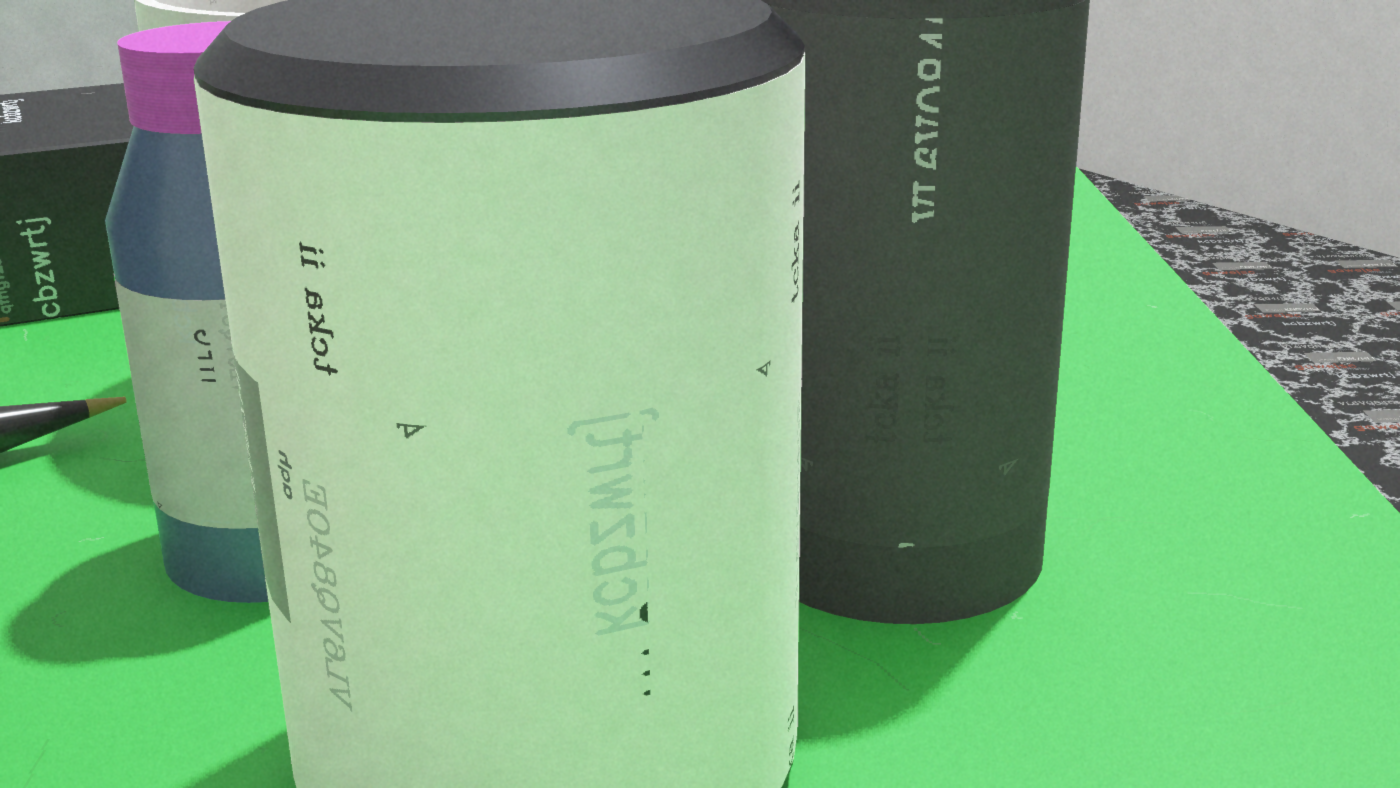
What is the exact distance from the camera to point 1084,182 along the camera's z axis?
1.725ft

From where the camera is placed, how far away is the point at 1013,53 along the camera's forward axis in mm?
230

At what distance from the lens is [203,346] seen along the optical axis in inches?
10.09

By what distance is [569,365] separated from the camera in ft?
0.55

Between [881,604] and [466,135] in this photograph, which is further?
[881,604]

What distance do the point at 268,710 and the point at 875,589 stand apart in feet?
0.33

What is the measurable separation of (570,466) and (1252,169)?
12.257 feet

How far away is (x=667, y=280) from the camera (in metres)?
0.17

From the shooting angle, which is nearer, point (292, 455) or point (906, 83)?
point (292, 455)

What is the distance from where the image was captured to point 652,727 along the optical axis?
0.19 metres

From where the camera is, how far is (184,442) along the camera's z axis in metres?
0.27

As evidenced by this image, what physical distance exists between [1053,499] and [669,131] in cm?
16.9

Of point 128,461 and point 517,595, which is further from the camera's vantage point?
point 128,461

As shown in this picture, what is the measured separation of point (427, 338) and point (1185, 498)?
191mm

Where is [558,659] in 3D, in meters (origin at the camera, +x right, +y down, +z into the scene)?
(-0.017, 0.032, 0.183)

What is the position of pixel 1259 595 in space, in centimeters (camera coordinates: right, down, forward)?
(9.9, 3.6, 27.3)

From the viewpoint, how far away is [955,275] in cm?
24.1

